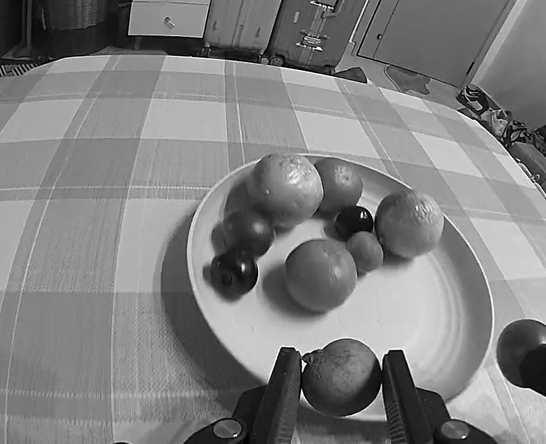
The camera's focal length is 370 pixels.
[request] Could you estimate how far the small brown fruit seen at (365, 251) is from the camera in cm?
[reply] 21.9 centimetres
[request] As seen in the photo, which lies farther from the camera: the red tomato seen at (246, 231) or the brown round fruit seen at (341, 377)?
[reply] The red tomato
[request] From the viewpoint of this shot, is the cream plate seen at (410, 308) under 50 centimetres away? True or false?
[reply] True
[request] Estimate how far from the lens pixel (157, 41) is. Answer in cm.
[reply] 148.8 centimetres
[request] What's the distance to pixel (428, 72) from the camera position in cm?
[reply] 222.0 centimetres
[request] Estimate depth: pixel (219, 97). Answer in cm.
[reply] 37.1 centimetres
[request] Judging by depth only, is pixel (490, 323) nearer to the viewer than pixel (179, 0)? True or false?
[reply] True
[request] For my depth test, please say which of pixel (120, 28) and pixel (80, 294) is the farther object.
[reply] Pixel (120, 28)
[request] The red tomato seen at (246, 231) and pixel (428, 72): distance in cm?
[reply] 250.5 centimetres
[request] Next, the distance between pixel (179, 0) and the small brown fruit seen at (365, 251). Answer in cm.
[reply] 155.8 centimetres
